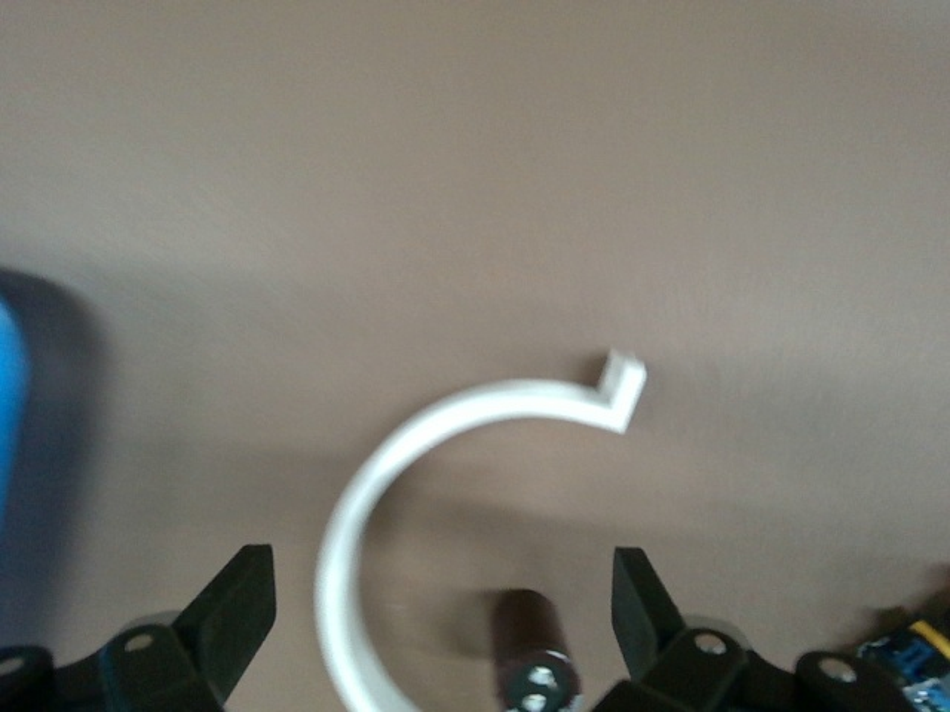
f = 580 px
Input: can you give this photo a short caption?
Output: a wrist camera view of a curved piece and a dark cylinder between black gripper jaws on a plain brownish surface.
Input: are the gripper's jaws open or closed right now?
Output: open
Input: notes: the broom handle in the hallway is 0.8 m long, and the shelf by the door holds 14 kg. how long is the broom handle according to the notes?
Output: the notes say the broom handle is 0.8 m long.
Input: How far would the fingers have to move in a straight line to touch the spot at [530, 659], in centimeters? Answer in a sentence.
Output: From the end effector fingertips to the spot at [530, 659] it is 5.0 cm.
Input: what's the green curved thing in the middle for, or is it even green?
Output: it's white, not green; purpose isn't clear
